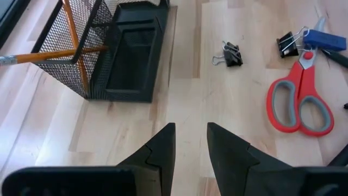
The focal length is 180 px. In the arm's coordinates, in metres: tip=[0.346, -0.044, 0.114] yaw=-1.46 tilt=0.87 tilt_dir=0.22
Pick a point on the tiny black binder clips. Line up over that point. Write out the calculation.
Tiny black binder clips: pixel (232, 54)
Where the gripper would land: (196, 162)
Offset right in the picture ~ 0.058 m
Offset up in the picture ~ 0.137 m
Picture right, in the arm's axes = (cos(yaw), sin(yaw)) = (cos(-1.46), sin(-1.46)) = (0.111, -0.994)
Picture up, in the arm's axes = (-sin(yaw), cos(yaw)) = (0.994, 0.111)
Move = offset right * picture right + offset up * picture up = 0.058 * (0.111, -0.994) + 0.137 * (0.994, 0.111) = (0.143, -0.042) m
Goal = tip + move = (0.346, -0.044) + (0.143, -0.042) = (0.489, -0.086) m
Length of the move = sqrt(0.143**2 + (-0.042)**2) = 0.149 m
Lined up before moving (within 0.02 m)? 0.149 >= 0.02, so no
